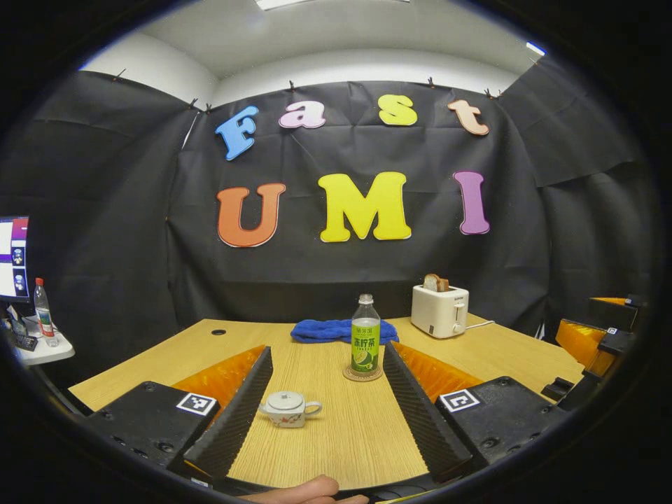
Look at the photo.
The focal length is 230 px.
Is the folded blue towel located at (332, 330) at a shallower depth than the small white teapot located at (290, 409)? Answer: No.
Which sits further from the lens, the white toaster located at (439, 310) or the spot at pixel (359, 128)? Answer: The spot at pixel (359, 128).
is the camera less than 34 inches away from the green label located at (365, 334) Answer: Yes.
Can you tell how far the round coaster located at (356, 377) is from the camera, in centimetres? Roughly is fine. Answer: 40 centimetres.
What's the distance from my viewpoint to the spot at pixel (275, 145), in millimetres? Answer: 906 millimetres.
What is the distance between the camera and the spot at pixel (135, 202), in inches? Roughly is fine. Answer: 25 inches.
